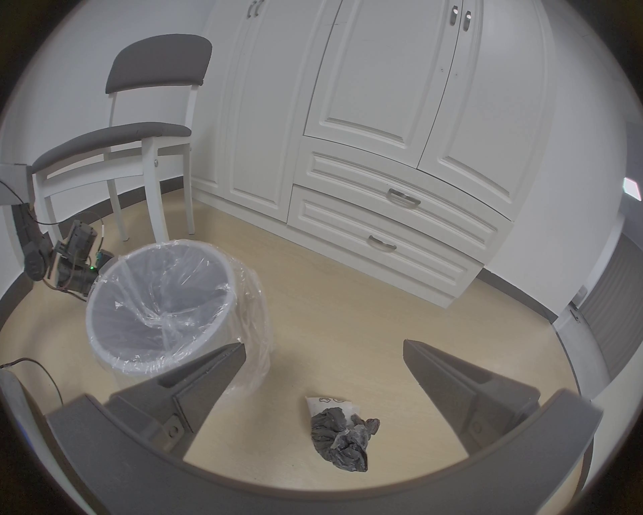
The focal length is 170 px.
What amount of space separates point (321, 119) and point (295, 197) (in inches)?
12.07

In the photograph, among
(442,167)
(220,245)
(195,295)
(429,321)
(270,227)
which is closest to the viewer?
(195,295)

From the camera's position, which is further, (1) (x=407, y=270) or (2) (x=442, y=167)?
(1) (x=407, y=270)

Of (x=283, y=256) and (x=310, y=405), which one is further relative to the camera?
(x=283, y=256)

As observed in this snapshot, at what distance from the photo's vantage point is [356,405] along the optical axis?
0.316 m

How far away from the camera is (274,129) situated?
558 mm

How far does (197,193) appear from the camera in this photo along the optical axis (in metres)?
0.889

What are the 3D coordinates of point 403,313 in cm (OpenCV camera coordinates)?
(30.2, 20.6, 59.2)

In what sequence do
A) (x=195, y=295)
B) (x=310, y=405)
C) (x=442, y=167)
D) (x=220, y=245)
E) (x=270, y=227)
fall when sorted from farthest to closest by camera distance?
1. (x=270, y=227)
2. (x=220, y=245)
3. (x=442, y=167)
4. (x=310, y=405)
5. (x=195, y=295)

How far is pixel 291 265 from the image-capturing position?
66.6 centimetres

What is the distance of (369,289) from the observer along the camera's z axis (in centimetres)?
66.2

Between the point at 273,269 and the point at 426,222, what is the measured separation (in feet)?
1.830

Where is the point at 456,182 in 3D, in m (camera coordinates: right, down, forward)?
(0.419, -0.234, 0.433)

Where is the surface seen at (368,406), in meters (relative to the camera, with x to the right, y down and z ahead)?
(0.106, 0.340, 0.316)

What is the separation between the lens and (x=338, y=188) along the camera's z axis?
0.584 metres

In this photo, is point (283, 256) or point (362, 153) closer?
point (362, 153)

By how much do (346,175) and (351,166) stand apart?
34mm

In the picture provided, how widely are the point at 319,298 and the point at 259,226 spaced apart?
50.3 cm

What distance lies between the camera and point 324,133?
1.673 feet

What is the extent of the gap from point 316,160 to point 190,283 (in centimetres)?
53.6

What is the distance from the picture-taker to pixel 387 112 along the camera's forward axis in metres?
0.413

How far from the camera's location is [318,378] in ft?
1.163

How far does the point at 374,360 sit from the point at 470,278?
0.491 m
